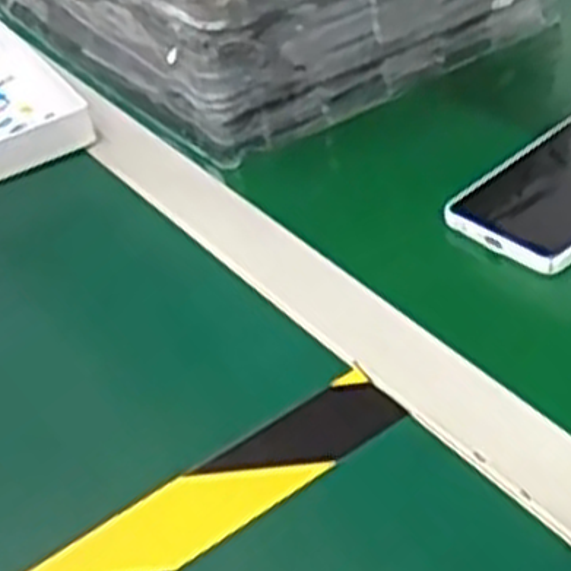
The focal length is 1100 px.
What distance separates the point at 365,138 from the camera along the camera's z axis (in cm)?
74.7

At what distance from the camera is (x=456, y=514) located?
442mm

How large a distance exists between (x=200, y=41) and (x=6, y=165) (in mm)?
139

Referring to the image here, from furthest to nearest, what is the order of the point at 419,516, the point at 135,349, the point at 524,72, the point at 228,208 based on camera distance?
the point at 524,72
the point at 135,349
the point at 228,208
the point at 419,516

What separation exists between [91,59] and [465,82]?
266 millimetres

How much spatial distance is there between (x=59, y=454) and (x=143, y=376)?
0.07m

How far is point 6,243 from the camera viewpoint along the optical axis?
2.273 feet

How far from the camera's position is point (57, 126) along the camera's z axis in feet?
2.24

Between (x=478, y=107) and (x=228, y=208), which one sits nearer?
(x=228, y=208)

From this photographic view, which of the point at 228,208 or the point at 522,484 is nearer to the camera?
the point at 522,484

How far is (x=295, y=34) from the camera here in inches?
26.37

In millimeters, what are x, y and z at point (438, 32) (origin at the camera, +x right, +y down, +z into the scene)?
(105, -173, 742)

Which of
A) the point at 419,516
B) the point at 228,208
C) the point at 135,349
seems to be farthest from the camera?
the point at 135,349

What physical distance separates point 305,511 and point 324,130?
330 mm

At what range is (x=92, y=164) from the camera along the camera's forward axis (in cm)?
70.0

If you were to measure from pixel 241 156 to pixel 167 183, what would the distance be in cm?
4.9

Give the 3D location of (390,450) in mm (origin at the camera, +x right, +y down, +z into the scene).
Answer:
(45, 70, 473)

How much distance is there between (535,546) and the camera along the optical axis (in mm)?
429

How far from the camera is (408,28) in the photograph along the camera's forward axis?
725 mm

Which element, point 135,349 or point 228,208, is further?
point 135,349

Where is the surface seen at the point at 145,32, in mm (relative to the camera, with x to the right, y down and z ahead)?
(-88, -160, 699)

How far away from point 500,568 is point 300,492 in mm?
88

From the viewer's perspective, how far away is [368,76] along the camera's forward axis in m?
0.72
